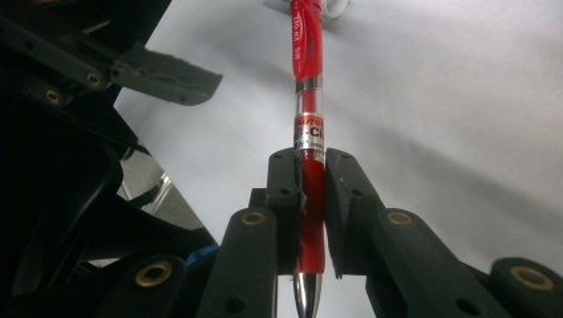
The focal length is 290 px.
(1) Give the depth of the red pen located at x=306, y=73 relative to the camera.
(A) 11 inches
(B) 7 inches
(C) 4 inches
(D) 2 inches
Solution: (C)
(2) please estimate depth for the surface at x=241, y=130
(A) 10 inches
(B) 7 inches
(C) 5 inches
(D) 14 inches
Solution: (A)
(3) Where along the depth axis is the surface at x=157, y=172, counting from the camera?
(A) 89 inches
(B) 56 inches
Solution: (B)
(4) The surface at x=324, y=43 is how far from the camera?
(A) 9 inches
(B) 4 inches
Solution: (A)
